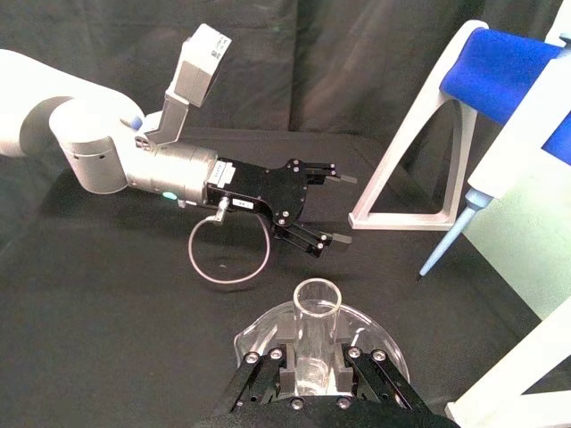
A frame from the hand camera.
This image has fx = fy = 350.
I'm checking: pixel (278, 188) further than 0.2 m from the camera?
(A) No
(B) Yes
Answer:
(B) Yes
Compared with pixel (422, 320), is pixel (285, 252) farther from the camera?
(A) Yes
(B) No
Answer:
(A) Yes
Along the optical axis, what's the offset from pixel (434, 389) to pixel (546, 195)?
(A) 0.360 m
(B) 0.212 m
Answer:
(A) 0.360 m
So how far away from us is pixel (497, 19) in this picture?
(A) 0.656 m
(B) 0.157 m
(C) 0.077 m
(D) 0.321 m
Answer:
(A) 0.656 m
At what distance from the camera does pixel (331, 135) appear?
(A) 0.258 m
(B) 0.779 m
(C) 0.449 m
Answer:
(B) 0.779 m
